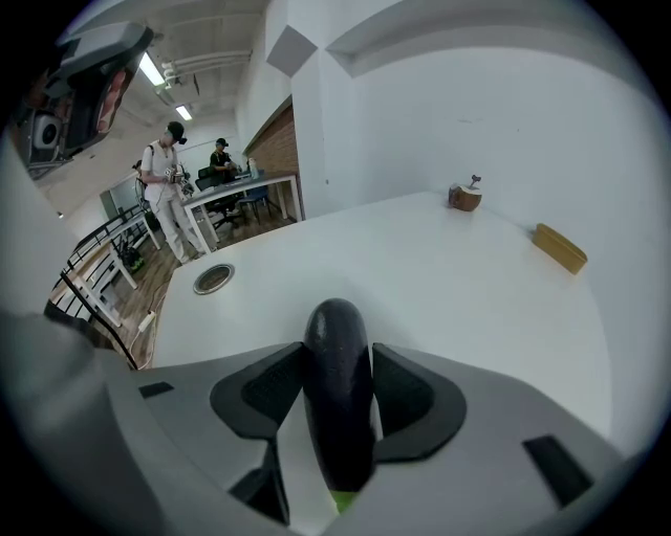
how far away is the small brown bowl at pixel (464,197) from the camera in this shot
In centimeters, please. Use a full sentence.

The small brown bowl at pixel (464,197) sits 36.3 cm from the camera.

Say whether the white tabletop at pixel (462,283) is located less than 9 cm from the camera that shot this. (yes/no)

no

Check if the point at (440,223) is closer to camera than the eggplant at pixel (338,403). (yes/no)

no

How far does the camera sit from the point at (408,224) (centimeters)? Use a full sentence.

Along the camera's viewing axis, the point at (408,224) is 31.5 cm out.

The point at (269,329) is how far from the camera (centimeters)? Use a full sentence.

The picture puts the point at (269,329) at a depth of 14.1 cm.

